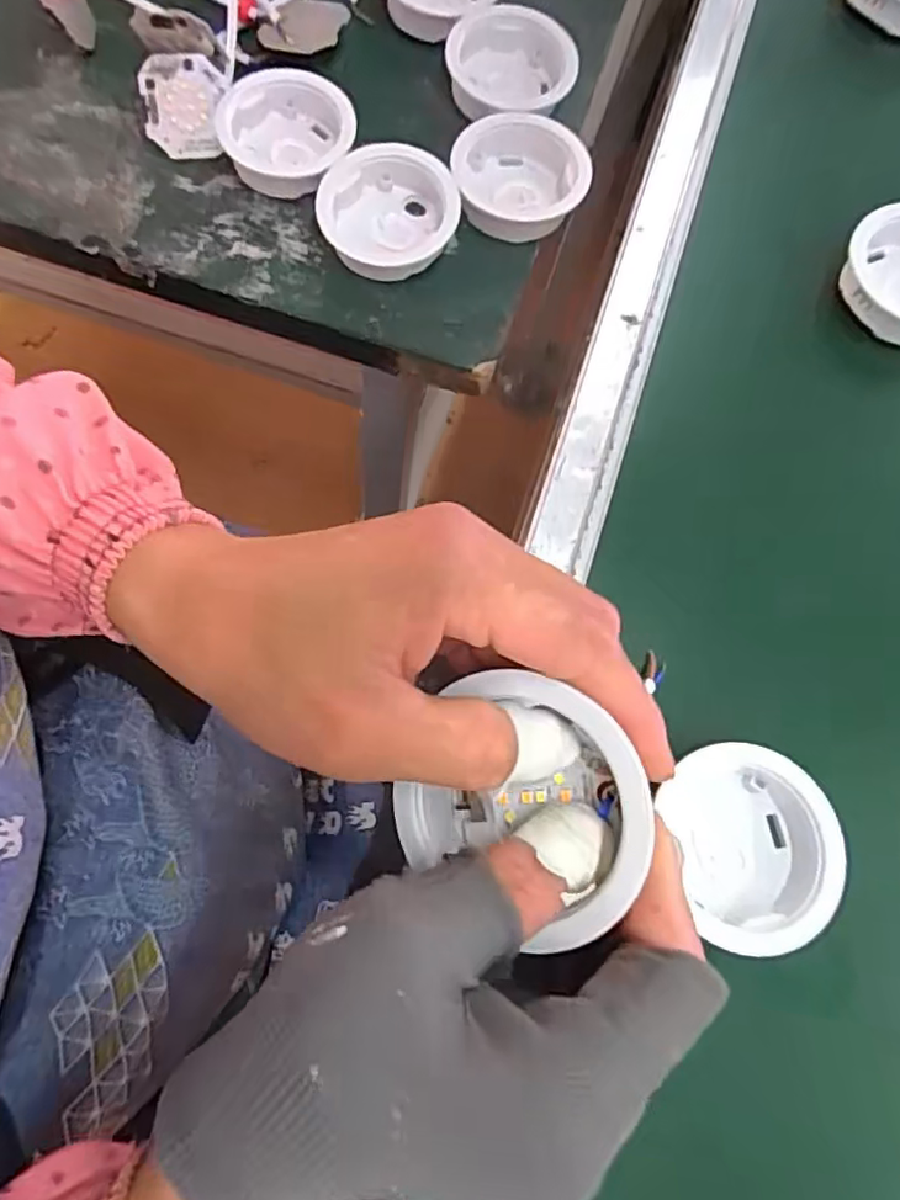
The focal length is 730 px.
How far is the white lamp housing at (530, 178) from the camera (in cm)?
39.5
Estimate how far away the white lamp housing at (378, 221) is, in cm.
38.4
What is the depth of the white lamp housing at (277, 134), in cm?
39.5
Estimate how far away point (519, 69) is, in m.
0.400
